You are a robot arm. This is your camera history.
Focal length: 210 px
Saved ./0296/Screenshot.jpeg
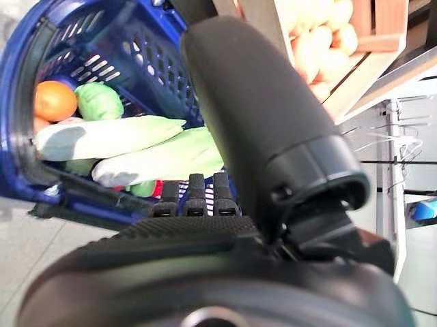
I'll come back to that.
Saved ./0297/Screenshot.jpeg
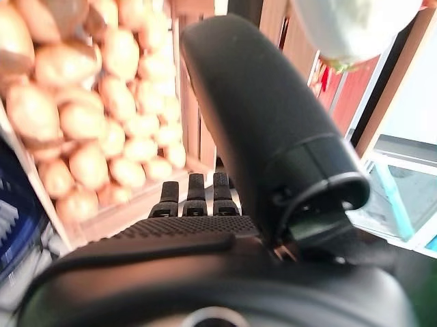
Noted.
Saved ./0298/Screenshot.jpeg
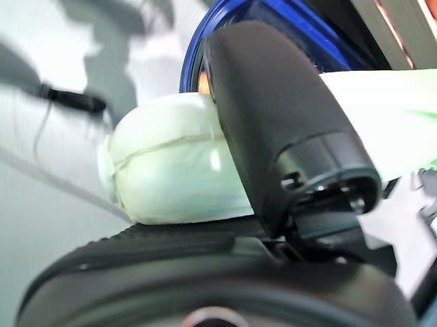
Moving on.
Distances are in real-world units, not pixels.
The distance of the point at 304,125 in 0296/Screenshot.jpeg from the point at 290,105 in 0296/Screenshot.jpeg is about 8 millimeters.
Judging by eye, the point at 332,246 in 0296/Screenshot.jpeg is 54 millimeters from the camera.
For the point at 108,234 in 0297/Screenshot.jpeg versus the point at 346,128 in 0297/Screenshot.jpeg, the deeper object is the point at 346,128 in 0297/Screenshot.jpeg.
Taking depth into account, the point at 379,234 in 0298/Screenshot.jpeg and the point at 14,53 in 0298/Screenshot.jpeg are 1419 millimeters apart.
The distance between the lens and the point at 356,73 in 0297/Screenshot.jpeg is 559 millimeters.
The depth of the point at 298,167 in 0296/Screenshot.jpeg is 52 millimeters.
